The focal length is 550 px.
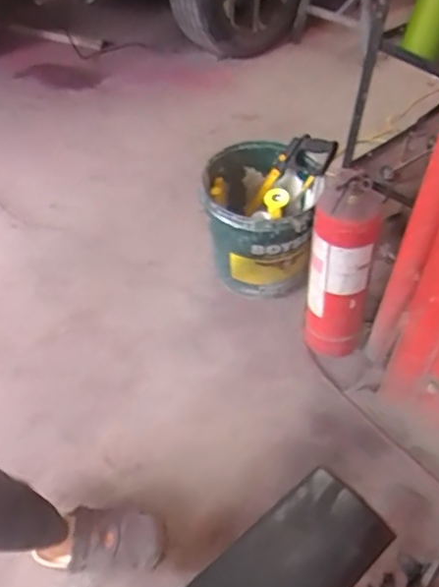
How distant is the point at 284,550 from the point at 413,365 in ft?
1.709

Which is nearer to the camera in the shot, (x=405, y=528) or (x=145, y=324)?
(x=405, y=528)

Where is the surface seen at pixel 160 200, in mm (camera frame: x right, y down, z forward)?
(-175, -277, 1635)

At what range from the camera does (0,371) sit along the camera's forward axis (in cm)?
132.7

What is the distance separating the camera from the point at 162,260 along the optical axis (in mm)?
1518

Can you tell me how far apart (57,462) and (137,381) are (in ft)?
0.801

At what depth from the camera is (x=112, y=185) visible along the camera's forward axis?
5.696 ft

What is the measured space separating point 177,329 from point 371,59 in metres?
0.748

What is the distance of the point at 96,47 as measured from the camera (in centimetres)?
229.9

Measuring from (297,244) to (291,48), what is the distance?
1454 mm

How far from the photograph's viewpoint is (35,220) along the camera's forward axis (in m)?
1.681

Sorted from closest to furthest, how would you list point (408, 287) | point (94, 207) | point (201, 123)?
point (408, 287) < point (94, 207) < point (201, 123)

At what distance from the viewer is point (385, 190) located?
1.172m

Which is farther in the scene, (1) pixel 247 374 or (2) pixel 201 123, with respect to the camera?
(2) pixel 201 123

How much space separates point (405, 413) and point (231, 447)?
14.62 inches

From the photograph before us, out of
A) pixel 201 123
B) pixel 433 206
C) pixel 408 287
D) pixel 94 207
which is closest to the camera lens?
pixel 433 206

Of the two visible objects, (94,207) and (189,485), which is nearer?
(189,485)

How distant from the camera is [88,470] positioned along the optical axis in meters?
1.159

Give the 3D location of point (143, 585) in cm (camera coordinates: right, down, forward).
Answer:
(-13.3, 51.5, 101.4)

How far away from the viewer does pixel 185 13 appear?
2114mm

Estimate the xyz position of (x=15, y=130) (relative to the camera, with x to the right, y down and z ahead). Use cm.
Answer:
(-76.5, -61.1, 205.9)

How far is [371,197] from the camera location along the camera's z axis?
1090 mm

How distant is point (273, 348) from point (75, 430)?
48.1cm
